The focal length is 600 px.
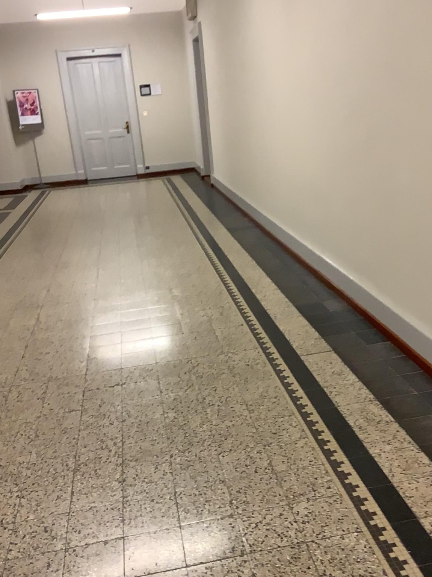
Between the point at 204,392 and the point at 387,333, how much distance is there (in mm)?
1191

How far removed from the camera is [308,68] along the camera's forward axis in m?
4.41

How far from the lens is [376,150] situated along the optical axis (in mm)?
3400

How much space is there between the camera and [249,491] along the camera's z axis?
2280 mm

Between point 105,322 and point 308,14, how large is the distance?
2.62 metres

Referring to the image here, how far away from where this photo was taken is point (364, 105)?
3.47 metres

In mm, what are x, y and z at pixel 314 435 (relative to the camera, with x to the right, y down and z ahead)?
(428, 638, 2604)

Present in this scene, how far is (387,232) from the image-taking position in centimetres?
342

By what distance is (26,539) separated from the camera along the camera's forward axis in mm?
2150

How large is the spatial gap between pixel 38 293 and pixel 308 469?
321 cm

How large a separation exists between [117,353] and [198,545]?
1.78m

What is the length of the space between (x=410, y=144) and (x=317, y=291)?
5.30 feet

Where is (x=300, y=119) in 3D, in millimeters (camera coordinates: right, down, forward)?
(666, -1334, 4732)

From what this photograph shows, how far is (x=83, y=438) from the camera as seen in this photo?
2.76 m

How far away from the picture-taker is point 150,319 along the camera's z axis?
13.6 feet

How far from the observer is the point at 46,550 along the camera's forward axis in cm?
208

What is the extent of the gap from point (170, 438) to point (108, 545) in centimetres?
68

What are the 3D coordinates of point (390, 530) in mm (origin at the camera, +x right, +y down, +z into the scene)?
(586, 814, 2005)
